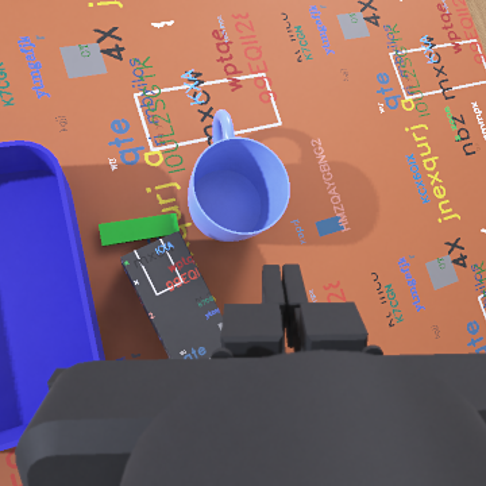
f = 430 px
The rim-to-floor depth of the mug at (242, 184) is 6cm.
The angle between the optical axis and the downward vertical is 17°.
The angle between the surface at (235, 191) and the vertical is 90°.
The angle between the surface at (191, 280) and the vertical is 90°.
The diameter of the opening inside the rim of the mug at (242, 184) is 8cm.
